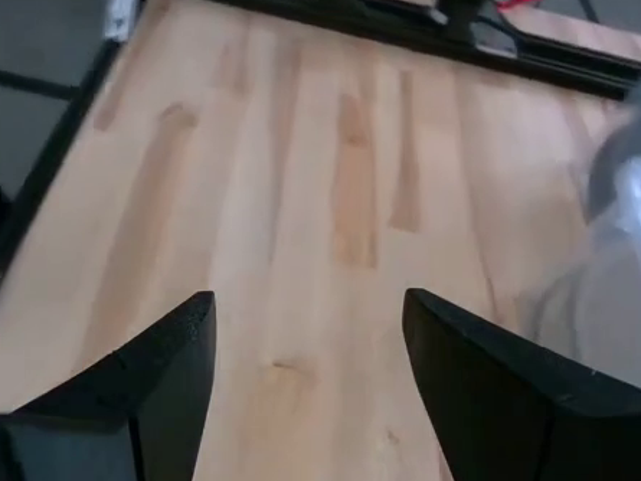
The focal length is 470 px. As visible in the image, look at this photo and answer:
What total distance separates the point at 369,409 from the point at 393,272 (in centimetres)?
11.7

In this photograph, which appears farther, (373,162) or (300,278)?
(373,162)

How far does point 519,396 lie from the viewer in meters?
0.069

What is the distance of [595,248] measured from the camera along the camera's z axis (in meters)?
0.343

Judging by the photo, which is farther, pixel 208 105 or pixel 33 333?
pixel 208 105

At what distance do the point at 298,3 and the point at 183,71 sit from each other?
0.595ft

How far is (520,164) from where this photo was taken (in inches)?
20.57

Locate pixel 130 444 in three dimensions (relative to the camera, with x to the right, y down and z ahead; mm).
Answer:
(-23, 25, 56)

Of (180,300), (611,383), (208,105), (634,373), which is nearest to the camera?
(611,383)

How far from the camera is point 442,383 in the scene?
3.56 inches

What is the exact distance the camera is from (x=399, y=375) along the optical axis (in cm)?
35.5

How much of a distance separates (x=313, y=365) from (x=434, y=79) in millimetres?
387

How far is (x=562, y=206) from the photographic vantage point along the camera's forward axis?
0.503 metres

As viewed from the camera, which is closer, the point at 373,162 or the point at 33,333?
the point at 33,333

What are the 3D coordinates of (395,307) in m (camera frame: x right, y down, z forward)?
(0.059, 0.053, 0.385)

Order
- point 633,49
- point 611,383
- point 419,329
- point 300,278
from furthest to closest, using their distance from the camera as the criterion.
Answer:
1. point 633,49
2. point 300,278
3. point 419,329
4. point 611,383

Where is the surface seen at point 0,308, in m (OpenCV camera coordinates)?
(-0.217, 0.047, 0.299)

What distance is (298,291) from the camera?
0.369 metres

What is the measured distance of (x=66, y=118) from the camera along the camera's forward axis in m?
0.398

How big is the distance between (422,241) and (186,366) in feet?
1.214

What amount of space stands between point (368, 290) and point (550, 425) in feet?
1.067

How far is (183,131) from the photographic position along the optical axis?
426 mm

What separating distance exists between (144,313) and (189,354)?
0.884 feet
